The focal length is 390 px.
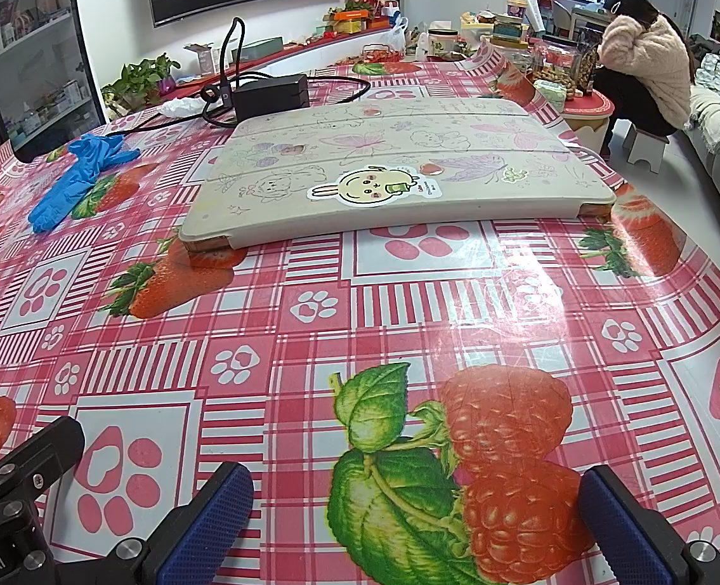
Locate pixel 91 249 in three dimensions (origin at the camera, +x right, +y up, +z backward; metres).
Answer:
(-0.187, 0.037, -0.225)

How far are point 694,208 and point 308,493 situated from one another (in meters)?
1.872

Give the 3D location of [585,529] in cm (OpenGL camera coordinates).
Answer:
(6.5, -6.8, -8.5)

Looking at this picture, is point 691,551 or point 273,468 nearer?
point 691,551

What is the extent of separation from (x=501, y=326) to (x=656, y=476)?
81 millimetres

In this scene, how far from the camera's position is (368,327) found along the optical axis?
0.491 ft

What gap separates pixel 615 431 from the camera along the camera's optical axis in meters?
0.105

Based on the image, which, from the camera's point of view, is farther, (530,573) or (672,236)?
(672,236)

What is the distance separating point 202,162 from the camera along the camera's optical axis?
288 millimetres

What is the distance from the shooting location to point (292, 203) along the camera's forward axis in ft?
0.649

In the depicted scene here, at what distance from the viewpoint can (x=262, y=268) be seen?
18.3 cm

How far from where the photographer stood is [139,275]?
0.192 metres

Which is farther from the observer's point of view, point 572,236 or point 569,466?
point 572,236

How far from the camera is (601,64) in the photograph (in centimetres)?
115.2

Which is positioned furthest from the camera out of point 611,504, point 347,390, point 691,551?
point 347,390

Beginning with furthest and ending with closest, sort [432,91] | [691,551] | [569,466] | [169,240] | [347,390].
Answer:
1. [432,91]
2. [169,240]
3. [347,390]
4. [569,466]
5. [691,551]

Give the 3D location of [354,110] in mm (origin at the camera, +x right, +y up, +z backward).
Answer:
(-8, 152, -301)

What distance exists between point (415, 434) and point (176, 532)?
0.252 ft

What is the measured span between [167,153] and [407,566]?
0.372m

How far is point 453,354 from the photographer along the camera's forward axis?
0.446 ft

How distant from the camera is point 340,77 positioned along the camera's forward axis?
0.419m

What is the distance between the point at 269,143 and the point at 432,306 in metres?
0.188
